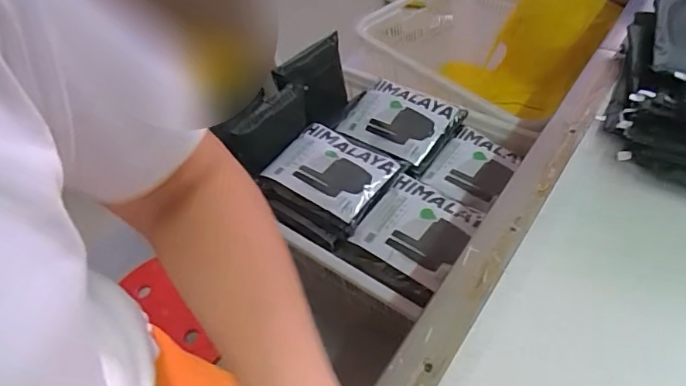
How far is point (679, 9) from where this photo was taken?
699 millimetres

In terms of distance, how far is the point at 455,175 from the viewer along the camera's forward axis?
1194 mm

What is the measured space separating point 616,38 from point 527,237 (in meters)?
0.42

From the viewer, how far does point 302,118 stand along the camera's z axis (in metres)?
1.25

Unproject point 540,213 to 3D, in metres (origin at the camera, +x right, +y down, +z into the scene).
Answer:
(0.225, 0.023, 0.550)

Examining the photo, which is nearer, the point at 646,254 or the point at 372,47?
the point at 646,254

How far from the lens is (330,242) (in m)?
1.19

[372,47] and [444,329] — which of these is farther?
[372,47]

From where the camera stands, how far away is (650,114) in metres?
0.54

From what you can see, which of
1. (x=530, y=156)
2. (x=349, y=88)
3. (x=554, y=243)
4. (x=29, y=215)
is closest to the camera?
(x=29, y=215)

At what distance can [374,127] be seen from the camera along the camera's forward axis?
131.8 cm

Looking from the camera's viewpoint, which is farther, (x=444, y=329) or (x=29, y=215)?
(x=444, y=329)

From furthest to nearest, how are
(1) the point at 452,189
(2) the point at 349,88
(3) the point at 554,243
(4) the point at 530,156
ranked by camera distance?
(2) the point at 349,88
(1) the point at 452,189
(4) the point at 530,156
(3) the point at 554,243

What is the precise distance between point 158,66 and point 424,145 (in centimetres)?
105.3

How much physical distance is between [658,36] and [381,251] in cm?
62.0

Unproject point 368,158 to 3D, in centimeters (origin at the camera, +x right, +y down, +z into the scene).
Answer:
(6.4, -8.4, 120.3)

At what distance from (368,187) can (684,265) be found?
0.71 m

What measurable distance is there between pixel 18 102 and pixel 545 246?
1.599ft

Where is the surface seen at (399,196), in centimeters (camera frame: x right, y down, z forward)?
(12.8, 0.8, 110.8)

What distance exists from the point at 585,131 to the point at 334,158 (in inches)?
26.73

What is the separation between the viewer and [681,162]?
1.732 ft

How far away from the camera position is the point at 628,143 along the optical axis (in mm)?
560

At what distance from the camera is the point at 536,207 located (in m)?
0.56
